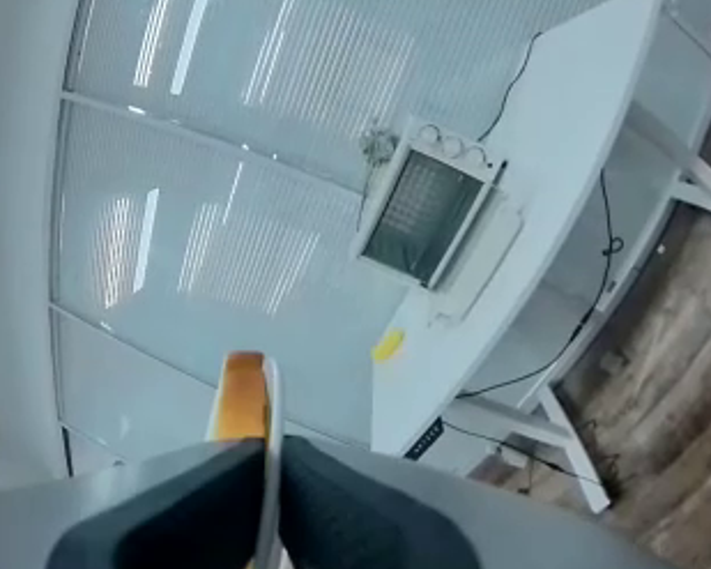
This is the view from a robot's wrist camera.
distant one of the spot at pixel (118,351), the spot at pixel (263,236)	the spot at pixel (118,351)
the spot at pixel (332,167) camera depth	1.2m
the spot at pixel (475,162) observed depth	0.8m
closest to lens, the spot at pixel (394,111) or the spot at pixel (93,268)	the spot at pixel (394,111)
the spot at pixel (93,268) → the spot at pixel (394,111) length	1.5m
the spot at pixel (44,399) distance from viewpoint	1.7m
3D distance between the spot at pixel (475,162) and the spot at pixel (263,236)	0.8m
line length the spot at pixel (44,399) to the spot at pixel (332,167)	2.5m
